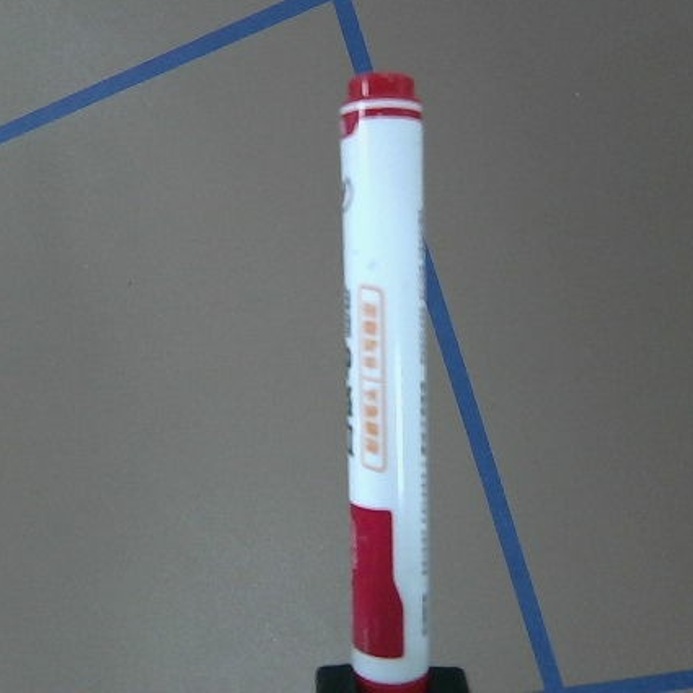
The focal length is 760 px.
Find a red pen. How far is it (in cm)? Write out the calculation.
Pixel: (379, 401)
Edge pixels: (350, 383), (425, 381)
Apparent span = √((425 - 350)² + (383 - 381)²) = 75 px
True span ≈ 1.3 cm
Distance from the camera = focal length · true span / apparent span = 760 · 1.3 / 75 = 13.2 cm
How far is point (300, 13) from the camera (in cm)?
40.8
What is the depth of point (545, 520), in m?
0.404
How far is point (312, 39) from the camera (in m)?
0.408
